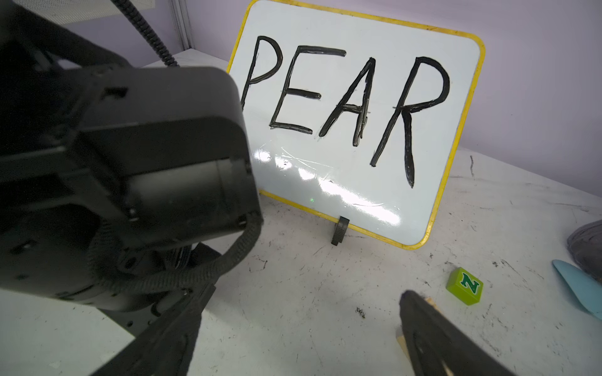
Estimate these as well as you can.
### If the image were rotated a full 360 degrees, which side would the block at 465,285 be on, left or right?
right

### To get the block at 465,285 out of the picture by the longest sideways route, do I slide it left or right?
left

